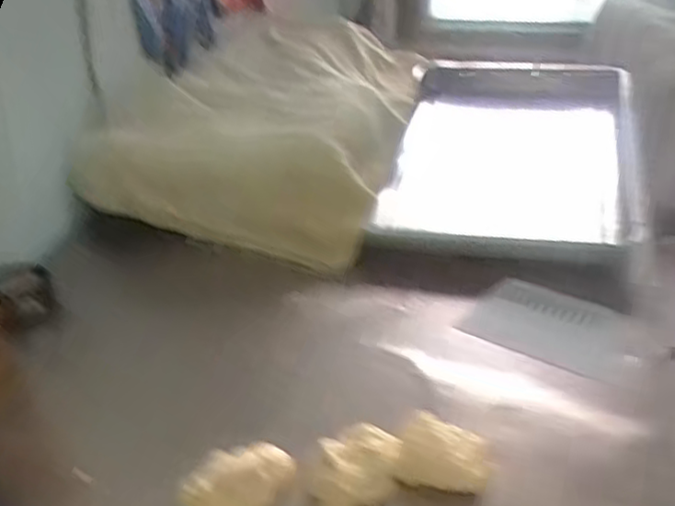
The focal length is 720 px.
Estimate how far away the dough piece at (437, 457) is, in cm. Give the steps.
Endpoints: (395, 467), (491, 467)
True size ~ 8.7 cm
Size in pixels = 491 - 395 = 96 px
Distance = focal length * true size / size in pixels = 720 * 8.7 / 96 = 65.2 cm
